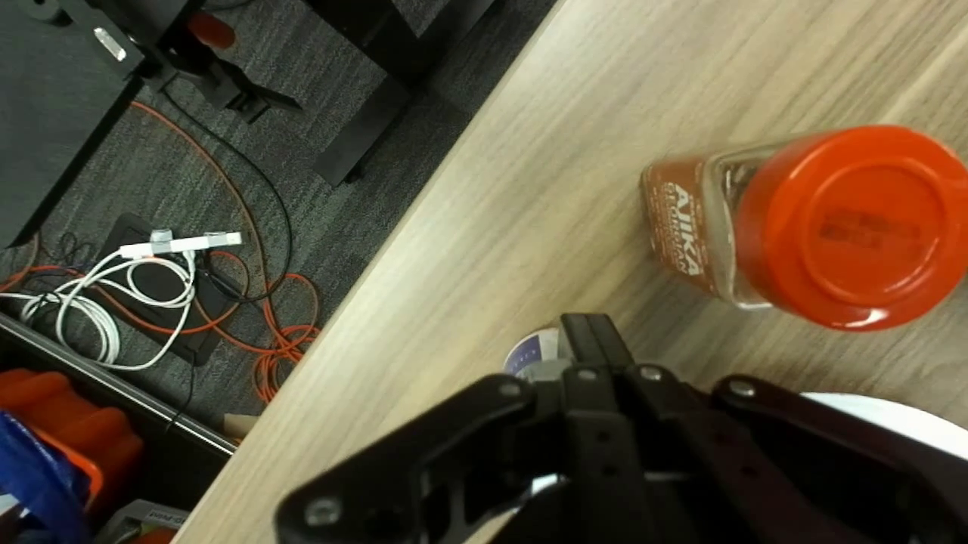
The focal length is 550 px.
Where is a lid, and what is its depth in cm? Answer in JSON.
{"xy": [851, 236], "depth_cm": 11.3}
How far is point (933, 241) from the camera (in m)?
0.11
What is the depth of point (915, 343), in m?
0.22
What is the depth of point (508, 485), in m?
0.12
